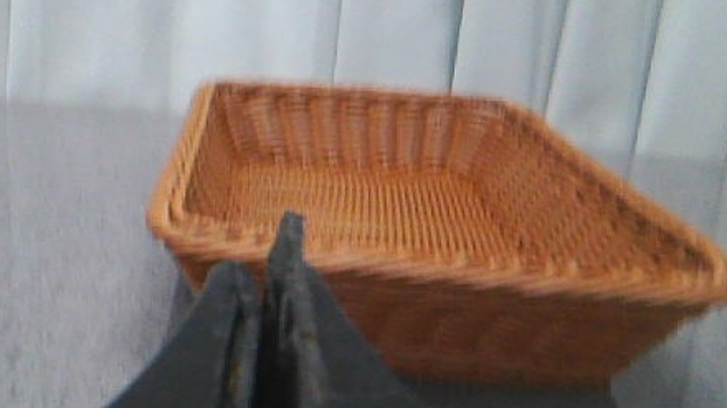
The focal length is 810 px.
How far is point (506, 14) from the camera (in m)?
0.770
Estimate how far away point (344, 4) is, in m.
0.767
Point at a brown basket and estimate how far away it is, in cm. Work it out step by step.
Pixel: (537, 248)
Edge pixels: (185, 126), (674, 327)
Size in pixels = √((674 − 185)² + (327 − 126)²) = 529 px
Actual size ≈ 27.3 cm
Depth = focal length × actual size / size in pixels = 810 × 27.3 / 529 = 41.8 cm
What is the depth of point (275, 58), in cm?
78.9
